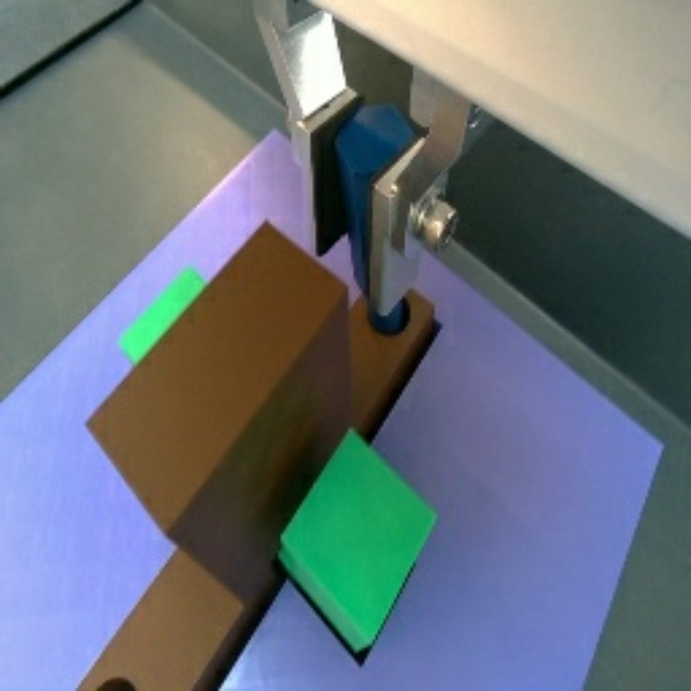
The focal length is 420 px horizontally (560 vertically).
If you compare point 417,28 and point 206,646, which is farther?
point 206,646

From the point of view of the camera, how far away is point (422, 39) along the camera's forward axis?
78mm

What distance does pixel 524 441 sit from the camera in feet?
0.583

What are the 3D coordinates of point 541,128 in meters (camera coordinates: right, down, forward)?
(0.034, -0.027, 0.070)

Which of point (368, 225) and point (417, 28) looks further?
point (368, 225)

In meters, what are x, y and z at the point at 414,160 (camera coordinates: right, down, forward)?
(0.020, -0.036, 0.108)

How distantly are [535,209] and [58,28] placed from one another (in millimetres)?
388

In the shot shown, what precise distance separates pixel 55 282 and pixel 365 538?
25.4 cm

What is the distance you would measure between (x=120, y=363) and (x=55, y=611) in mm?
76

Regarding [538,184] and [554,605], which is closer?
[554,605]

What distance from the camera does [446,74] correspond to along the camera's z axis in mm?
78

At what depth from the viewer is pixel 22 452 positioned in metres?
0.172

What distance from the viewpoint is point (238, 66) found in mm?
345

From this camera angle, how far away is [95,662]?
13.5 cm

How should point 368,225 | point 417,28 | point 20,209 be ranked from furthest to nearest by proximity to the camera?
point 20,209 → point 368,225 → point 417,28

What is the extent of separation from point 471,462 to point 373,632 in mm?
88

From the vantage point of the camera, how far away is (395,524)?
0.363ft

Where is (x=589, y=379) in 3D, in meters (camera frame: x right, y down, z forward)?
(0.151, 0.015, 0.250)

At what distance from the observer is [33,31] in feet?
1.112

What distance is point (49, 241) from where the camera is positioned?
10.95 inches

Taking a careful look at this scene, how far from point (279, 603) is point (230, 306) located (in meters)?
0.093

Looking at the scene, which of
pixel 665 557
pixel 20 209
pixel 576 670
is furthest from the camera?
pixel 20 209
